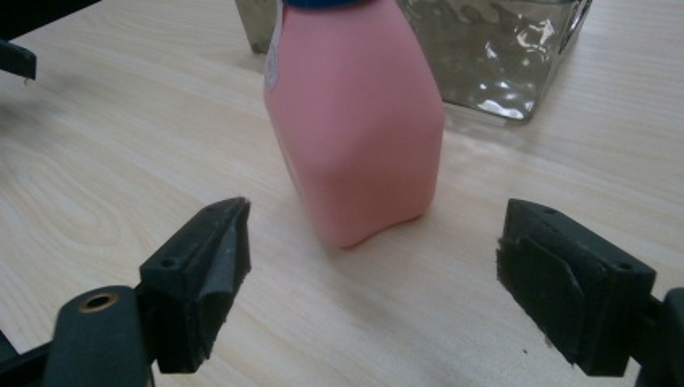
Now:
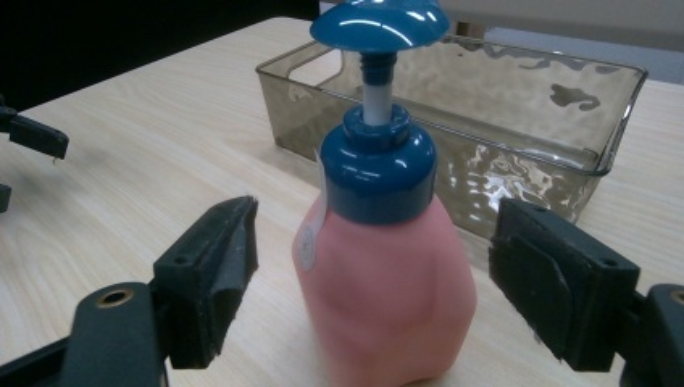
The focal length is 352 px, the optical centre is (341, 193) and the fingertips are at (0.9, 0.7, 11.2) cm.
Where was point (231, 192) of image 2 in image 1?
[211, 97]
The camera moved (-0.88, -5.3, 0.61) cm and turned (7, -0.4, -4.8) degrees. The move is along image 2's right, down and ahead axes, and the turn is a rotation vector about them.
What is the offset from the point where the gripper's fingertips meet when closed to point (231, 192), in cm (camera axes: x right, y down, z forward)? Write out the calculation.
Match in image 1: (211, 97)
Lens distortion: small
Corrected for the turn = (211, 97) rotated by (-7, 0.4, 4.8) degrees = (224, 132)
Parallax in y = 132 − 192 = -60 px
Pixels from centre = 132 − 193 = -61 px
Depth = (focal length × move down − pixels from centre × move ahead) ÷ parallax = (352 × (-5.3) − (-61) × 0.61) ÷ (-60) = (-1865.6 − (-37.21)) ÷ (-60) = -1828.39 ÷ (-60) = 30.5 cm
Right of the camera = (x − centre x) × depth ÷ focal length = (231 − 341) × 30.5 ÷ 352 = -9.5 cm
Down from the camera = (y − centre y) × depth ÷ focal length = (192 − 193) × 30.5 ÷ 352 = -0.1 cm
Offset = (right, down, depth) − fingertips = (-9.5, -0.1, 30.5) − (0.9, 0.7, 11.2) = (-10.4, -0.8, 19.3) cm
Is that point where the fingertips would close? no
